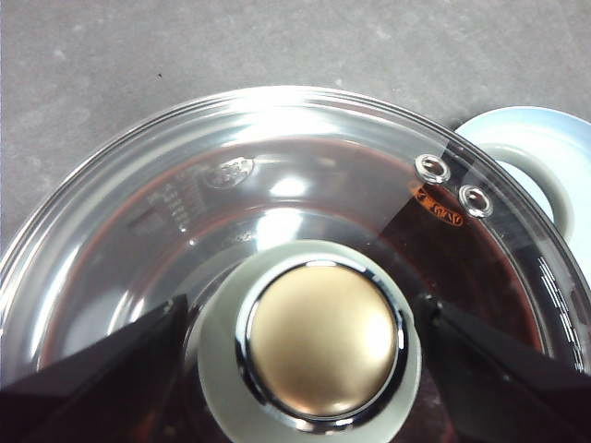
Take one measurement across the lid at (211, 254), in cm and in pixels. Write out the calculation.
Physical span ≈ 23.3 cm
Endpoints: (6, 254), (570, 254)
Span in pixels = 570 − 6 = 564 px
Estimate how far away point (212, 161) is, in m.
0.198
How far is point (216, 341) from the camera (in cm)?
12.5
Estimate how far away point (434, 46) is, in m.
0.404
